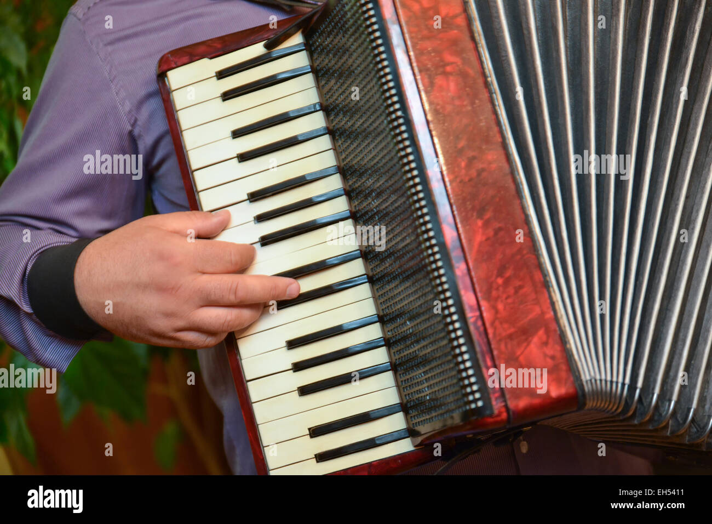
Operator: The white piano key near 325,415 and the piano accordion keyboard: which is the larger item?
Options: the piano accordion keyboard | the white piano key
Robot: the piano accordion keyboard
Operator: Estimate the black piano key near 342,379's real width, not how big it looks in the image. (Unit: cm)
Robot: 0.8 centimeters
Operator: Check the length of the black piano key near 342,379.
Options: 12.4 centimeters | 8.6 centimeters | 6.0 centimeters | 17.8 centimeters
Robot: 8.6 centimeters
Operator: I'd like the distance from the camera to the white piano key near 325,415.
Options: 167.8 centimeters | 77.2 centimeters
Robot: 77.2 centimeters
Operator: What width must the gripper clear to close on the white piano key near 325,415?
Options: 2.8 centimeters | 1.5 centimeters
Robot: 1.5 centimeters
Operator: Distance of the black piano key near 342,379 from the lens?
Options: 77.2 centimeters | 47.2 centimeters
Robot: 77.2 centimeters
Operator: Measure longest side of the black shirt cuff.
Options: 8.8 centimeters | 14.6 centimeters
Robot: 8.8 centimeters
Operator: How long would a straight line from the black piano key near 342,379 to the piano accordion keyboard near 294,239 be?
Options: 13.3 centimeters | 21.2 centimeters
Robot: 13.3 centimeters
